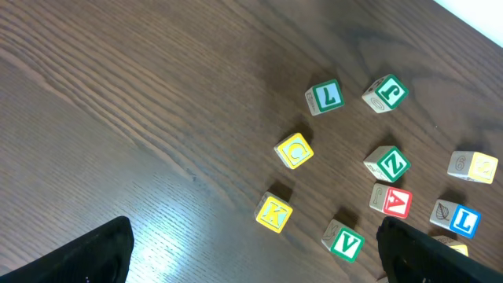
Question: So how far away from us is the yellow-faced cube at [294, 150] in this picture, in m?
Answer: 0.275

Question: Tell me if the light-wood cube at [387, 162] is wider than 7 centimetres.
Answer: No.

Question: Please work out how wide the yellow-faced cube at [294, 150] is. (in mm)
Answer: 32

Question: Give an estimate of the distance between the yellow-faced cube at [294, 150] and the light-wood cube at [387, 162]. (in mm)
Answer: 105

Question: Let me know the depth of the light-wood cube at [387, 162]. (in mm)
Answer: 281

